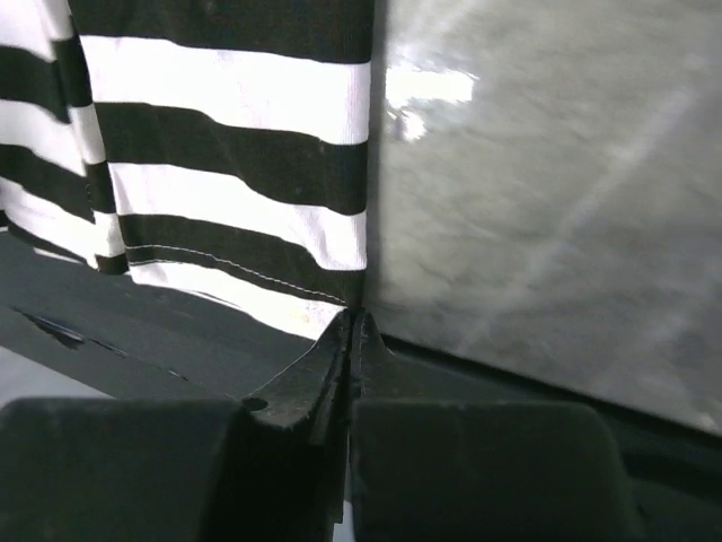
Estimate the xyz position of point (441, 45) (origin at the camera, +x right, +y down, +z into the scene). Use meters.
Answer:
(0.016, -0.049, 0.097)

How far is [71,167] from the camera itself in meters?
0.16

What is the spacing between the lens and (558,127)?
96 mm

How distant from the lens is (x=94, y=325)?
0.24m

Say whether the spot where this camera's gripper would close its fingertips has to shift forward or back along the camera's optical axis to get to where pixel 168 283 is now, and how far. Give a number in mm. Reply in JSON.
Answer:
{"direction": "forward", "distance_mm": 24}

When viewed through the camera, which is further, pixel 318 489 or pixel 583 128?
pixel 583 128

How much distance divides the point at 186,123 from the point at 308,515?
11.2cm

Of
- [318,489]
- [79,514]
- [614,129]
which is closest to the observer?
[79,514]

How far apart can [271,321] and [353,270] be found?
1.79 inches

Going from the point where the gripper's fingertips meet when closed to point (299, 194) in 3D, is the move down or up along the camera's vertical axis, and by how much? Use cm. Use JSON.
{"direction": "up", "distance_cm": 3.9}

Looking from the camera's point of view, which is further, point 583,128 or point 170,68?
point 170,68

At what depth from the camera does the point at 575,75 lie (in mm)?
89

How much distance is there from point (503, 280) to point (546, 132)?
1.64 inches

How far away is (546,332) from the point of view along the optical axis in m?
0.13

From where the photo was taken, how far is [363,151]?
11.4 centimetres

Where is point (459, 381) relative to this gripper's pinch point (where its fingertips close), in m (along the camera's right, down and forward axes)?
(0.036, 0.019, 0.000)

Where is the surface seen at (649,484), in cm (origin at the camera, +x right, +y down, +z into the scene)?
(8.3, 6.4, 13.1)

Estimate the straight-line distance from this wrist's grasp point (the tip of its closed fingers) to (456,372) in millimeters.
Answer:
38

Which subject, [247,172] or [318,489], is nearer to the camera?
[318,489]

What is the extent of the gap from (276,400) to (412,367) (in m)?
0.09

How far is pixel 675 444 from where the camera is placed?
0.13 m

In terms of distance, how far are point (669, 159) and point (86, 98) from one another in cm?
16.4

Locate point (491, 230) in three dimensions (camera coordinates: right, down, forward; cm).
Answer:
(3.2, -1.0, 11.6)

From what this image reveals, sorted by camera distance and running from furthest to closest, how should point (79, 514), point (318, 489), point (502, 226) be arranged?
point (502, 226) > point (318, 489) > point (79, 514)

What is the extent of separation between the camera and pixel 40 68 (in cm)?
14.1

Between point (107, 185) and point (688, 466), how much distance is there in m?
0.21

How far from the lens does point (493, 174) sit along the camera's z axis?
0.11 meters
